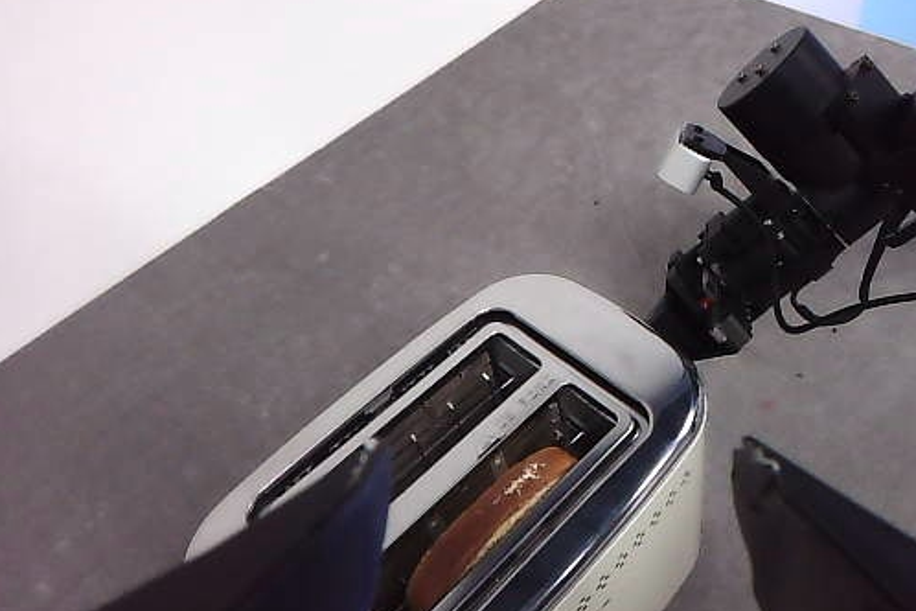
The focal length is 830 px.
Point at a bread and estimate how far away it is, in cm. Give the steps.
Pixel: (532, 477)
Edges: (407, 600), (558, 449)
Size in the image = √((558 − 407)² + (600 − 449)²) = 214 px
Real size ≈ 9.7 cm
Distance = focal length × real size / size in the image = 830 × 9.7 / 214 = 37.6 cm
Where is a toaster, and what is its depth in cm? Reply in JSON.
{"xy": [536, 367], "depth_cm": 43.9}
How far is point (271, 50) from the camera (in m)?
0.78
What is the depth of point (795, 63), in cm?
43.5
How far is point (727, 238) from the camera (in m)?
0.50
